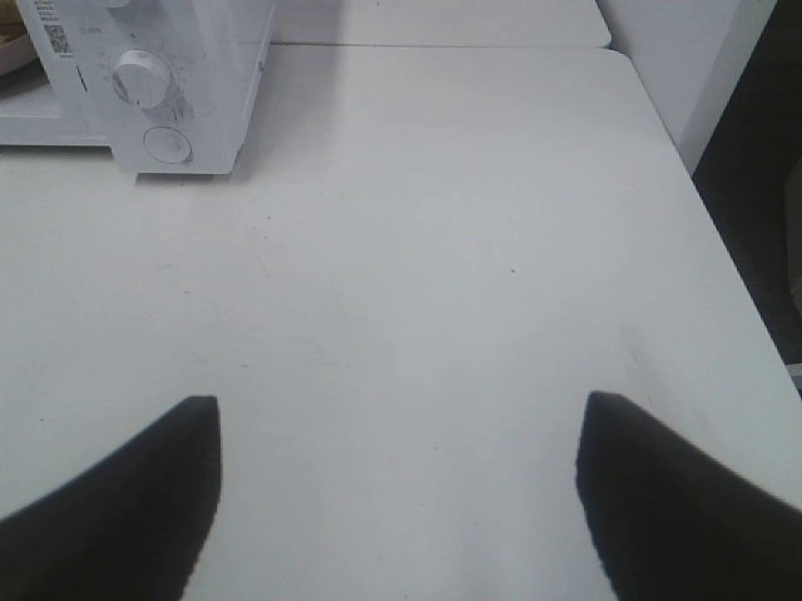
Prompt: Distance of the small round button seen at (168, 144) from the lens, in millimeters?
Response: Approximately 499 mm

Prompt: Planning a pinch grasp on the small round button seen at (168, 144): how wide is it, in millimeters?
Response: Approximately 35 mm

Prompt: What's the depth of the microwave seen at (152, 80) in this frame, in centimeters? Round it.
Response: Approximately 44 cm

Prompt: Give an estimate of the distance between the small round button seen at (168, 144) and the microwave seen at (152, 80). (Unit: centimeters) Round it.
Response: Approximately 7 cm

